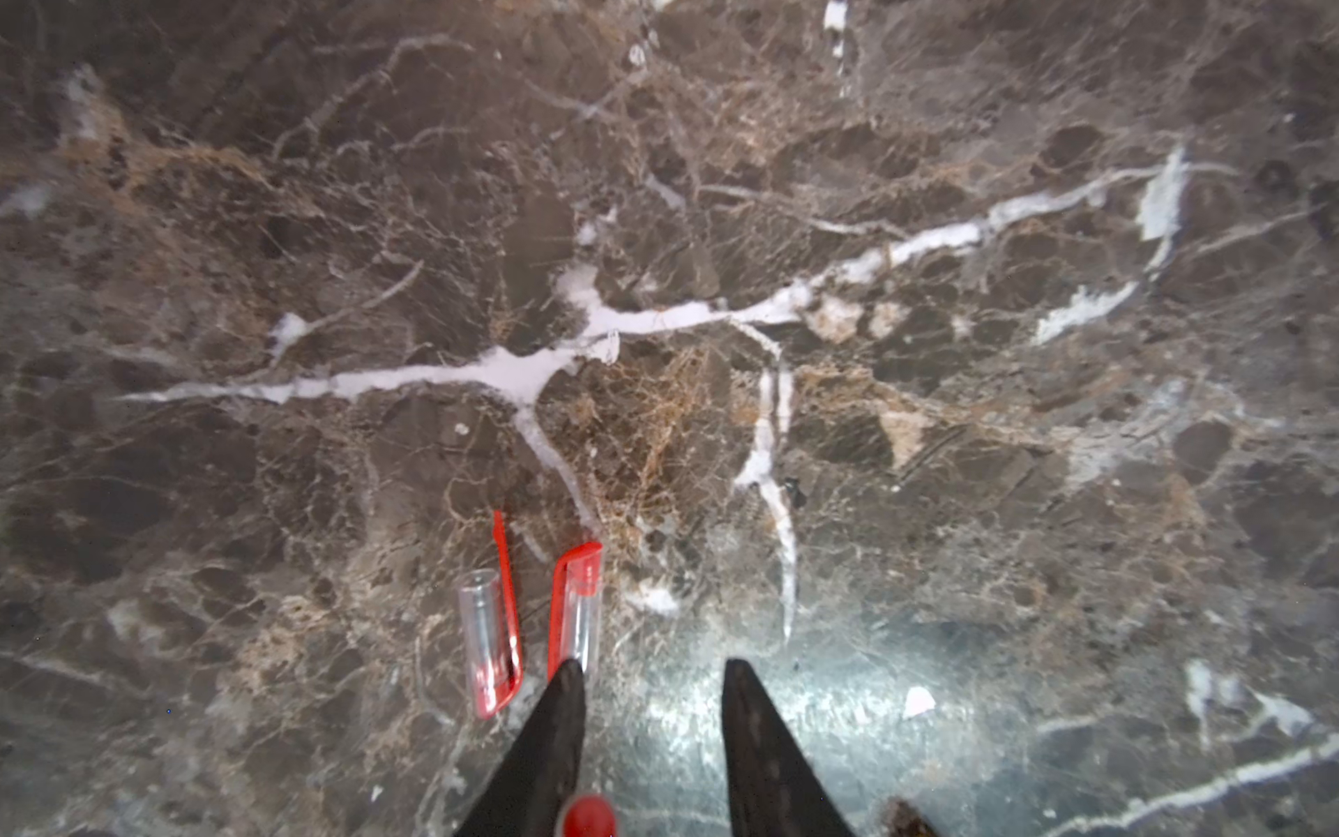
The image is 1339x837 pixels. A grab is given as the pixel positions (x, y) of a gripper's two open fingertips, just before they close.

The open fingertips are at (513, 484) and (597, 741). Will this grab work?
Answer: No

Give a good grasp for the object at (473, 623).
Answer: [[425, 617], [560, 601]]

